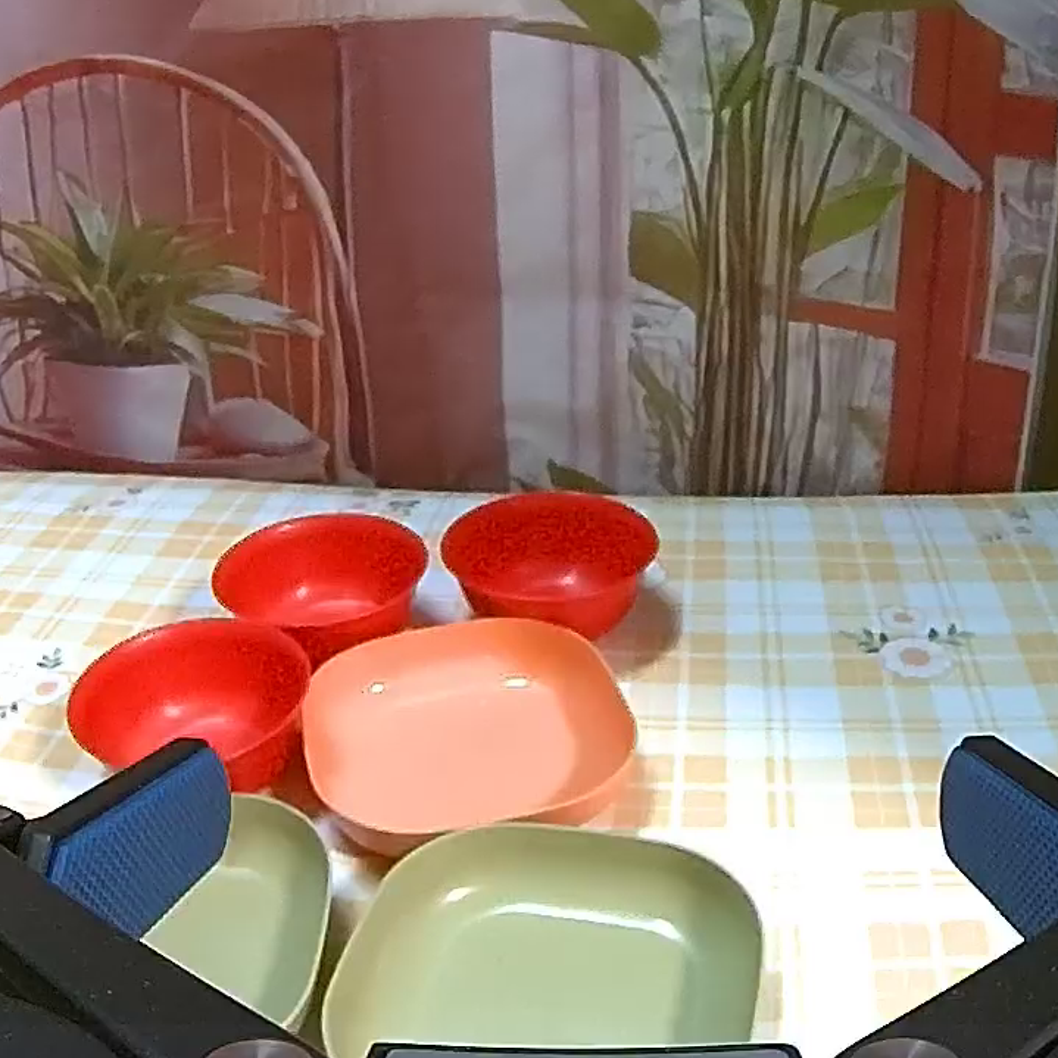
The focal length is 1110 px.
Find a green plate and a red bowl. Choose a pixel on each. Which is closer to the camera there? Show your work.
Green plate: pixel (501, 936), depth ≈ 41.0 cm
Red bowl: pixel (558, 558), depth ≈ 65.2 cm
Depths: 41.0 < 65.2
Answer: green plate
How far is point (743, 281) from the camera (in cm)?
76.5
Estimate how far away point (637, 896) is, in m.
0.418
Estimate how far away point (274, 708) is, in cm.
51.6
